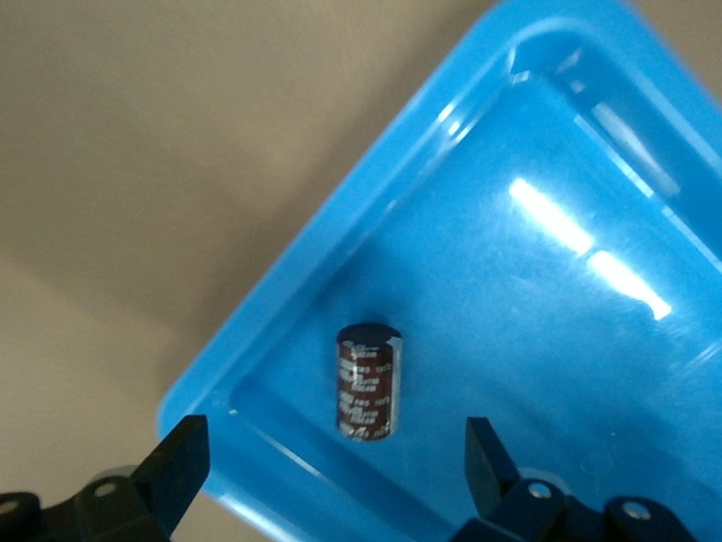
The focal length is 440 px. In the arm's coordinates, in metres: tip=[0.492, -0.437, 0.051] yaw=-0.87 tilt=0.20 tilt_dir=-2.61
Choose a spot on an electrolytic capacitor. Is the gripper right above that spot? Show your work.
Electrolytic capacitor: at (369, 381)
Going straight down, the gripper lands at: (342, 401)
Gap right in the image ≈ 0.012 m
Gap up in the image ≈ 0.011 m
Image right, in the arm's axes = (cos(yaw), sin(yaw)) = (cos(-0.87), sin(-0.87)) = (0.645, -0.764)
Image up, in the arm's axes = (-sin(yaw), cos(yaw)) = (0.764, 0.645)
Move = gap right × image right + gap up × image up = 0.012 × (0.645, -0.764) + 0.011 × (0.764, 0.645) = (0.016, -0.002) m
Target = tip + move = (0.492, -0.437) + (0.016, -0.002) = (0.508, -0.439) m
Distance to move = √(0.016² + (-0.002)²) = 0.016 m
Lined up (within 0.02 m)? 0.016 < 0.02, so yes
